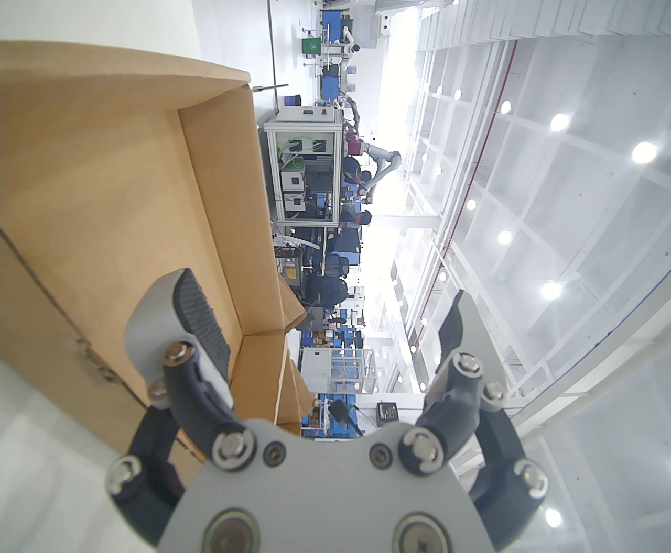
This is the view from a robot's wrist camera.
| farther from viewpoint pixel (469,89) vs pixel (61,170) | pixel (469,89) |
| farther from camera (pixel (374,297) vs pixel (138,119)) | pixel (374,297) |
| straight-line distance pixel (469,89) to pixel (138,119) | 472 centimeters |
| 3D dist pixel (61,170) to pixel (496,292) | 367 centimeters |
| sensor-to-pixel (528,132) distance | 254 centimeters |
